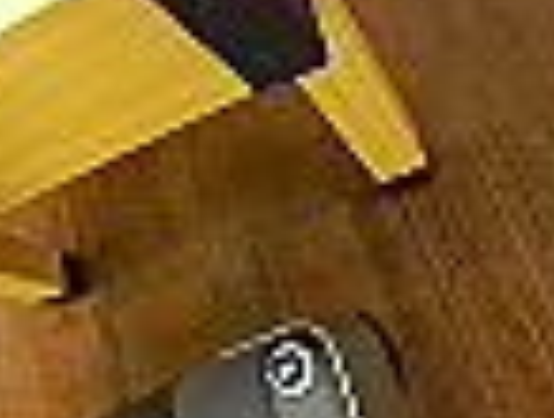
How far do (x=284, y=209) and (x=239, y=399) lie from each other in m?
0.422

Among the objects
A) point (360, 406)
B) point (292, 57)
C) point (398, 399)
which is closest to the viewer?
point (292, 57)

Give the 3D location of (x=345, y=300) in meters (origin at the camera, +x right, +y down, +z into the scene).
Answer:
(0.107, 0.142, 1.054)

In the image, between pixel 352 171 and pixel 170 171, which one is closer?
pixel 352 171

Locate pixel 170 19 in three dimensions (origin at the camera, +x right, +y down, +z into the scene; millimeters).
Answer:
(-55, -100, 373)

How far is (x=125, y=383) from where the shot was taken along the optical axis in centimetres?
121.1

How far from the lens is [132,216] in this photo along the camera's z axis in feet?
4.229

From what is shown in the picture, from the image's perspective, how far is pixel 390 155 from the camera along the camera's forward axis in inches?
36.62

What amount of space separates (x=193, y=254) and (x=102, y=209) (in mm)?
236

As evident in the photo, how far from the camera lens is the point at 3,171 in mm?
485

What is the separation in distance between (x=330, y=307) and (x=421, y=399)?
0.647 ft

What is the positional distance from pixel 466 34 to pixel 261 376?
634mm

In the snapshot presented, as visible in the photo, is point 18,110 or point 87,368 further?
point 87,368

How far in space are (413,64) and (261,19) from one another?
2.523 ft

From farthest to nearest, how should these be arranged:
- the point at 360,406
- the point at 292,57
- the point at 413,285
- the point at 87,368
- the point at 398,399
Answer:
1. the point at 87,368
2. the point at 413,285
3. the point at 398,399
4. the point at 360,406
5. the point at 292,57

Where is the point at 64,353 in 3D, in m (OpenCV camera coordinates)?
(-0.389, 0.268, 1.291)

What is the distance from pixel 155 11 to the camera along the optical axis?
368mm

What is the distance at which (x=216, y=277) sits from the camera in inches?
46.15

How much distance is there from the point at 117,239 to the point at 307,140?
1.341 feet

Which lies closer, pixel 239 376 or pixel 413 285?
pixel 239 376

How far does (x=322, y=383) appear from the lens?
2.414ft

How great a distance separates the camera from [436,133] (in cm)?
105.2

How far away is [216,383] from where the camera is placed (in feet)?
2.665
